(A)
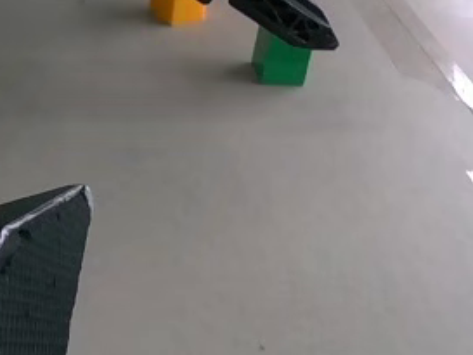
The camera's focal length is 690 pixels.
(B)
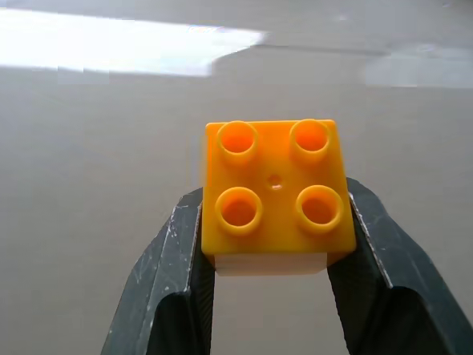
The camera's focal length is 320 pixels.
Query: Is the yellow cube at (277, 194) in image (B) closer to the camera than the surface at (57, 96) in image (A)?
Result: yes
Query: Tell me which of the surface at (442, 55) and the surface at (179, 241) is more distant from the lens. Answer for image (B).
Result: the surface at (442, 55)
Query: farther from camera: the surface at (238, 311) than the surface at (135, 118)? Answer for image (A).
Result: no
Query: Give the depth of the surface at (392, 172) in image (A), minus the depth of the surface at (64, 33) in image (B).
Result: 17.5 cm
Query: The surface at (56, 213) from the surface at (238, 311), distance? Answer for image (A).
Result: 21.9 cm
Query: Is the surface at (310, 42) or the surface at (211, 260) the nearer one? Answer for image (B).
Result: the surface at (211, 260)
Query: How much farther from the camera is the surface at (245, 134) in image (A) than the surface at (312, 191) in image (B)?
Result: 33.6 cm
